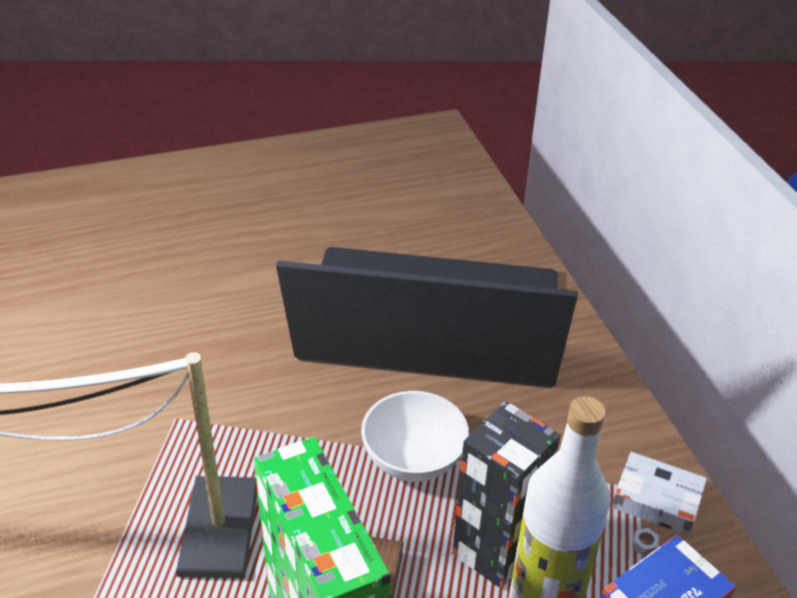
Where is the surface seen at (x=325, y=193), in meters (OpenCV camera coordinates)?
(-0.116, -0.167, 1.597)

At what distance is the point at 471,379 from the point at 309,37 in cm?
252.8

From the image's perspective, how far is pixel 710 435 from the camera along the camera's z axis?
1.49 meters

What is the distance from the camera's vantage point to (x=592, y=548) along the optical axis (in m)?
0.94

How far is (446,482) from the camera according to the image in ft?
3.84

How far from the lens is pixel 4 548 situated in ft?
3.58

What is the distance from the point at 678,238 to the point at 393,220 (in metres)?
0.43

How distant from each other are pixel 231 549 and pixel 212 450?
0.420 ft

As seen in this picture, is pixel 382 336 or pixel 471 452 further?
pixel 382 336

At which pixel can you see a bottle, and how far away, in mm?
(564,513), 900 mm

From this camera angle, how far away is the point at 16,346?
52.17 inches

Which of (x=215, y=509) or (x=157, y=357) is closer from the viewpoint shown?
(x=215, y=509)

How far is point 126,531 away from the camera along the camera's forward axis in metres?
1.11

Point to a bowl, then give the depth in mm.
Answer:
(414,435), 1217 mm

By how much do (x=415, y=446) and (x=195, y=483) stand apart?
26.1 centimetres

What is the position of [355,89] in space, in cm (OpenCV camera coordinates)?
(-15.0, -72.7, 348.7)

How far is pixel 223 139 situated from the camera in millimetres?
3232

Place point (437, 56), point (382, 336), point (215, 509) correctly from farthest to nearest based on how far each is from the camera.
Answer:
point (437, 56) > point (382, 336) > point (215, 509)

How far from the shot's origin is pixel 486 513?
1.01 meters
